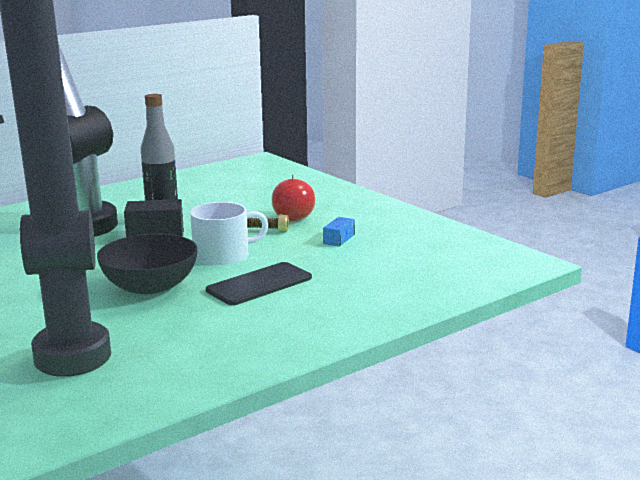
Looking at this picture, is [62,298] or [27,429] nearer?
[27,429]

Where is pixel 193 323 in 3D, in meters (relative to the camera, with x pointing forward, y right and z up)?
(1.264, -0.176, -0.116)

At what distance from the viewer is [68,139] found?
105.2 centimetres

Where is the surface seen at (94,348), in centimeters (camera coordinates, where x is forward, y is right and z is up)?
(113.0, -28.1, -13.5)

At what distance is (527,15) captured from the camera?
13.563 ft

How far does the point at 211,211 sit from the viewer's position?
1519 mm

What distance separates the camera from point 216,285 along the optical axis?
136.5cm

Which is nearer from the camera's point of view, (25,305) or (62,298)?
(62,298)

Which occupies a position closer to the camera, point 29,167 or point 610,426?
point 29,167

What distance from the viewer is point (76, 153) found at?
60.13 inches

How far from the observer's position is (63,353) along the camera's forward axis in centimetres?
111.5

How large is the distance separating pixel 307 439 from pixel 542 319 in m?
0.960

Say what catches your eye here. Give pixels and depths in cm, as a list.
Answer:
- mug (223,233): 144.4 cm
- bottle (157,154): 159.5 cm

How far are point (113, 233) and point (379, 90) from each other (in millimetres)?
1920

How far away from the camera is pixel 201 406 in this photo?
105.8cm

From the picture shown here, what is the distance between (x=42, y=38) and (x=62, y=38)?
827mm

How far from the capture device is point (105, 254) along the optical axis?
138.9cm

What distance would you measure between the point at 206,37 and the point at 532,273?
931 millimetres
